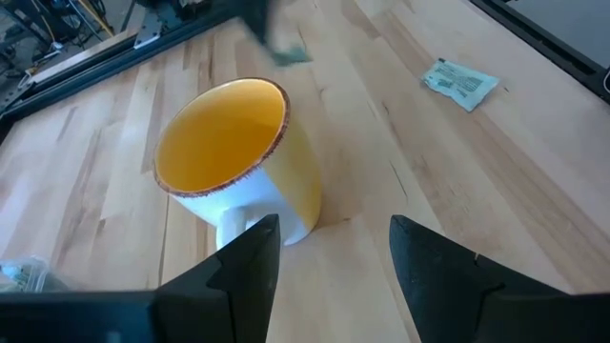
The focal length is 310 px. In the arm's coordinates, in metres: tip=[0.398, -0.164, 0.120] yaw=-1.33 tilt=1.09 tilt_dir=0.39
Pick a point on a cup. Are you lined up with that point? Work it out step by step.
Cup: pixel (249, 127)
Going straight down, the gripper lands at: (374, 318)
Gap right in the image ≈ -0.060 m
Gap up in the image ≈ 0.104 m
Image right, in the arm's axes = (cos(yaw), sin(yaw)) = (cos(-1.33), sin(-1.33)) = (0.238, -0.971)
Image up, in the arm's axes = (-sin(yaw), cos(yaw)) = (0.971, 0.238)
Move = gap right × image right + gap up × image up = -0.060 × (0.238, -0.971) + 0.104 × (0.971, 0.238) = (0.087, 0.083) m
New position = tip + move = (0.398, -0.164) + (0.087, 0.083) = (0.485, -0.081) m
Distance to move = √(0.087² + 0.083²) = 0.120 m
Lined up (within 0.02 m)? 0.120 ≥ 0.02, so no
